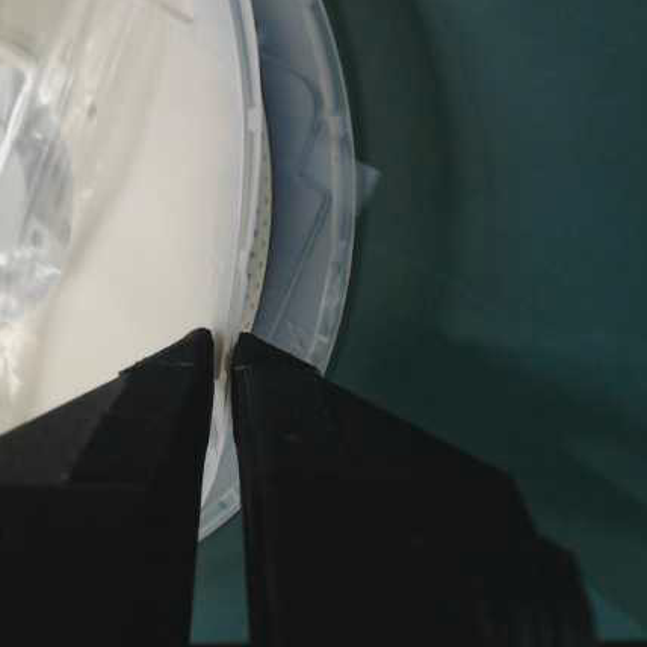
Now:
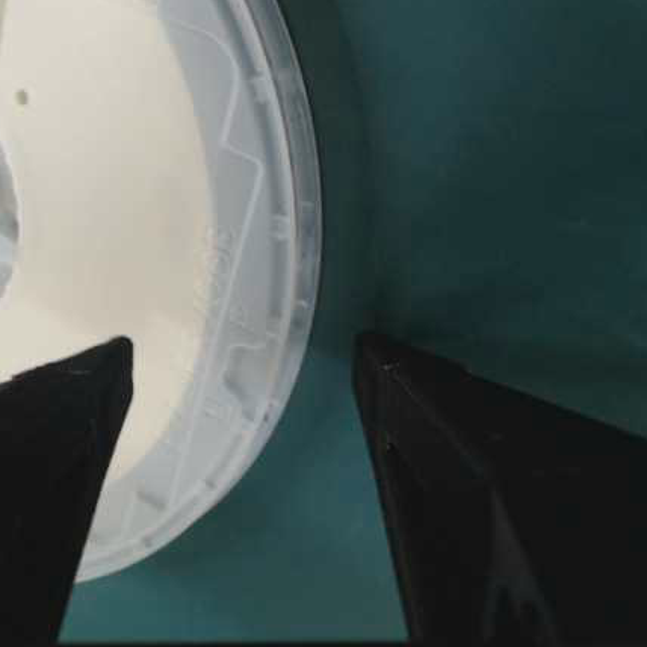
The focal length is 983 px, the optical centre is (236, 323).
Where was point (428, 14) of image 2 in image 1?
out of view
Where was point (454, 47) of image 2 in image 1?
out of view
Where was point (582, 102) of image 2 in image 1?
out of view
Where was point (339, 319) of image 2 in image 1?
moved
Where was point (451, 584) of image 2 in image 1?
on the gripper
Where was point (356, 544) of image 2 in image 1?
out of view
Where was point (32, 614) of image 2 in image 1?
on the gripper
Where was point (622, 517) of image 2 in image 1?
on the gripper
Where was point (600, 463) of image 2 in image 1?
on the gripper
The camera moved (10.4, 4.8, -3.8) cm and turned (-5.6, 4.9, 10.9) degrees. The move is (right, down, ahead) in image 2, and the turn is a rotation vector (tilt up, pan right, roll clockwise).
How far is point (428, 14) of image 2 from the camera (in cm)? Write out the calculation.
Match in image 1: out of view, so can't triangulate
Depth by eye: about 14.4 cm
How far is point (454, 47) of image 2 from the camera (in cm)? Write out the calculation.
Match in image 1: out of view, so can't triangulate
Depth by eye: about 14.4 cm
